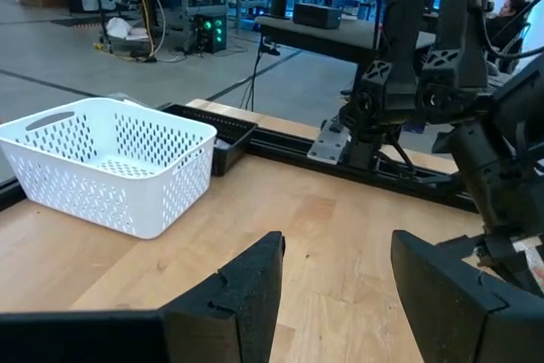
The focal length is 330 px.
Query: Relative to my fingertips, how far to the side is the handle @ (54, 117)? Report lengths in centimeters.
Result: That's 30.9 centimeters to the left.
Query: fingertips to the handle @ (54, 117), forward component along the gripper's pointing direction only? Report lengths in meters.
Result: 0.291 meters forward.
